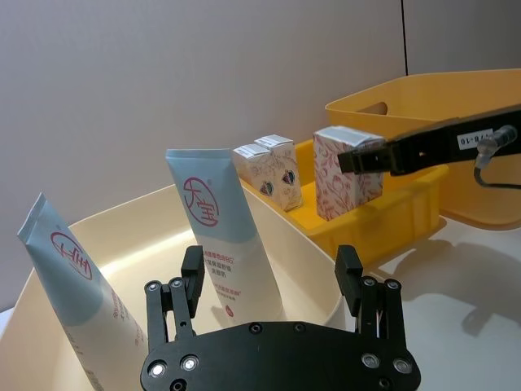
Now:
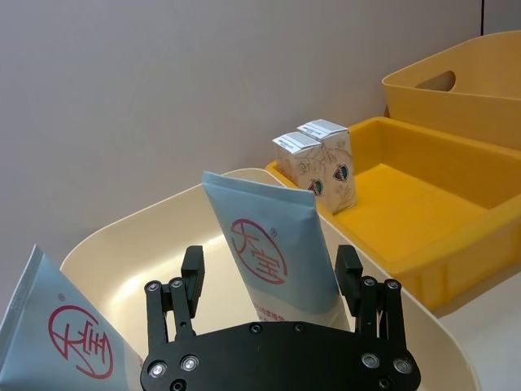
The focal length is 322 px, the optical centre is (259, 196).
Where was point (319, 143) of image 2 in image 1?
[269, 151]
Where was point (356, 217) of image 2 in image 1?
[301, 214]
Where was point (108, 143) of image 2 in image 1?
[93, 146]
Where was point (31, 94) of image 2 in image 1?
[31, 101]
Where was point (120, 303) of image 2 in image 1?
hidden
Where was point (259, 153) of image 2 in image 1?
hidden
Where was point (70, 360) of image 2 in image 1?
[66, 259]
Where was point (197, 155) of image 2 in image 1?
hidden
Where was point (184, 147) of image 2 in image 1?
[158, 153]
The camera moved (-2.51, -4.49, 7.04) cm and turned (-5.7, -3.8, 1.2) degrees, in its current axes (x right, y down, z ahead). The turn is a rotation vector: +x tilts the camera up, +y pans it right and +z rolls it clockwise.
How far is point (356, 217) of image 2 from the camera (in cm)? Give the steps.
Same point in image 1: (301, 214)
Lens distortion: small
With the camera's turn undone = (301, 214) rotated by (5.7, 3.8, -1.2) degrees = (323, 181)
Parallax in y = 181 - 217 = -36 px
Pixels from centre = 181 - 196 = -15 px
Depth = (focal length * move down - pixels from centre * move ahead) / parallax = (322 * (-4.49) - (-15) * 7.04) / (-36) = (-1445.78 - (-105.6)) / (-36) = -1340.18 / (-36) = 37.2 cm
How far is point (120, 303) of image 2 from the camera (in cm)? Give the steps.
Same point in image 1: hidden, so can't triangulate
Depth by eye: about 37.4 cm
